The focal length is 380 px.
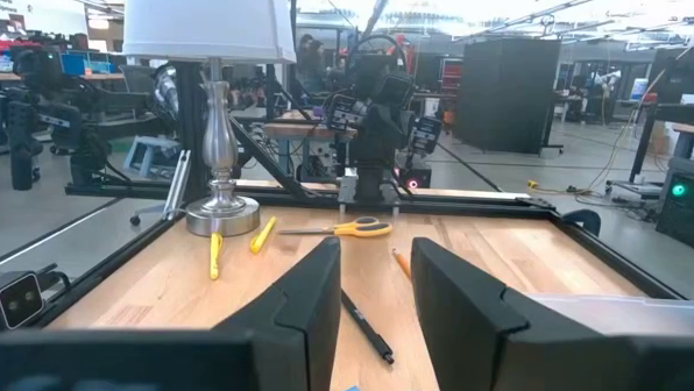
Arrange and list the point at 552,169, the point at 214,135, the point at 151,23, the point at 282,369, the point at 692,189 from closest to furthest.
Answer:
the point at 282,369 < the point at 151,23 < the point at 214,135 < the point at 692,189 < the point at 552,169

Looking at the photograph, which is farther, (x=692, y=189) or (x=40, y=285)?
(x=692, y=189)

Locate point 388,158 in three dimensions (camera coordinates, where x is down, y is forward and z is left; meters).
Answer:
(-0.070, 0.727, -0.079)

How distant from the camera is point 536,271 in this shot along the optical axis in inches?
21.40

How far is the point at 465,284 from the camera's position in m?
0.08

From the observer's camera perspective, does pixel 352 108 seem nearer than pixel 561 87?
Yes

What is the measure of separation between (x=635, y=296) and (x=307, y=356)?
58.2 cm

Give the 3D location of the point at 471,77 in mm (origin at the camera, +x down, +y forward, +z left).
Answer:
(-1643, 5266, -1720)

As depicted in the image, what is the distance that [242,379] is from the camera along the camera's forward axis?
0.04 meters

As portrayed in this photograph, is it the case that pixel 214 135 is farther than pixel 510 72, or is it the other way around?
pixel 510 72

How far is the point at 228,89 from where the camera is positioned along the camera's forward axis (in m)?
0.60

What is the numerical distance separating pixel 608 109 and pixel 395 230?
599.5 centimetres

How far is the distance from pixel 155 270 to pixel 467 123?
5403mm

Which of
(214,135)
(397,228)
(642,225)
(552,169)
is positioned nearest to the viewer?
(214,135)

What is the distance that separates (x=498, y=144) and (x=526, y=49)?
1.22m

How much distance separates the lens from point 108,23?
15.702 feet

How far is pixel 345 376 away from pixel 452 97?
220.25 inches

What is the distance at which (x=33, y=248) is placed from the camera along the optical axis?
229.6 cm

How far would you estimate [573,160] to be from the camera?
15.922 feet

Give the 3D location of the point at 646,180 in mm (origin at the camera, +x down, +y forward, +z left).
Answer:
(-141, 3683, -2916)

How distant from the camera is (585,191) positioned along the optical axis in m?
3.71

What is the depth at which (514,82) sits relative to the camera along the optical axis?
4.85 metres

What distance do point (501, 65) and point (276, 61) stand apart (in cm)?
498.5
